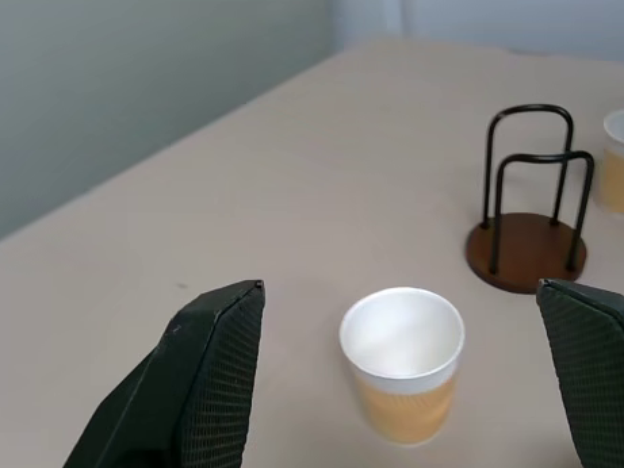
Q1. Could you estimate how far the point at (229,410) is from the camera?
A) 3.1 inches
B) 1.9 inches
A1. A)

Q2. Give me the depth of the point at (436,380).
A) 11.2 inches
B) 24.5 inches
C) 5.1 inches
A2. A)

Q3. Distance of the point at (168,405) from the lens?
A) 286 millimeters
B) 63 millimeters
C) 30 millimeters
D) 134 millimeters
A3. B)

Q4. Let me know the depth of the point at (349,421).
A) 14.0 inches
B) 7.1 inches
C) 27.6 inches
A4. A)

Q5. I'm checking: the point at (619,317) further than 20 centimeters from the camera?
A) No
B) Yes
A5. A)

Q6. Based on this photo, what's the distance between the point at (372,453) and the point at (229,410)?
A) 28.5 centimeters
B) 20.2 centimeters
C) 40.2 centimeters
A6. A)

